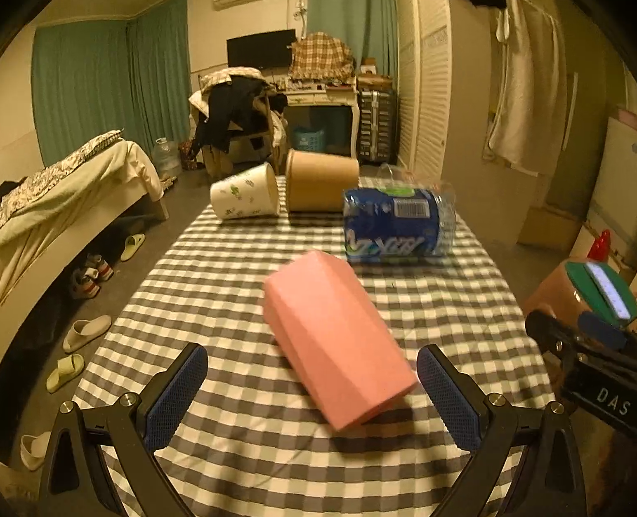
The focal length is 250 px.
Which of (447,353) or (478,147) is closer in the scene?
(447,353)

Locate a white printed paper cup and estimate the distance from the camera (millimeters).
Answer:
(245, 198), 303 millimeters

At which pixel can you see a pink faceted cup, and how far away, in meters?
(336, 338), 0.119 meters

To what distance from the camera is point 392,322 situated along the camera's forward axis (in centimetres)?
19.2

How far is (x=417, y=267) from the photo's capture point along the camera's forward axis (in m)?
0.24

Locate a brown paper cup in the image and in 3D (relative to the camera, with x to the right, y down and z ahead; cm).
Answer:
(322, 181), at (0.4, -9.3, 29.9)

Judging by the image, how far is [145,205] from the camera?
141.6 cm

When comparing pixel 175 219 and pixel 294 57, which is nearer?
pixel 175 219

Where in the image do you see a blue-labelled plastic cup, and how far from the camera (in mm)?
(398,226), 226 mm

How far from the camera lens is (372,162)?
7.259 feet

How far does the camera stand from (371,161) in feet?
7.19

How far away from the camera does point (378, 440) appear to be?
0.383ft

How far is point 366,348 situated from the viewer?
11.3cm

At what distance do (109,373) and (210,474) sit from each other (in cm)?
12.5

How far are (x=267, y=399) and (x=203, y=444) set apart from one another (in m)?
0.05

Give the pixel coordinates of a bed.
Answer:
[53,206]

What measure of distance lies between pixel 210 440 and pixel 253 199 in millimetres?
263

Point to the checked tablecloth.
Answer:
[222,280]

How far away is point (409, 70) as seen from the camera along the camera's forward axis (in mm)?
1555

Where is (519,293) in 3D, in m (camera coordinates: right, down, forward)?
(0.925, 0.144, 0.888)

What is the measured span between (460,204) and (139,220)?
1.98 metres

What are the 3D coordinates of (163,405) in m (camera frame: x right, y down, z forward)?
(-0.052, 0.048, 0.062)

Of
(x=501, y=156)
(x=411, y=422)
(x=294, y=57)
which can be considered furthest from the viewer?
(x=294, y=57)
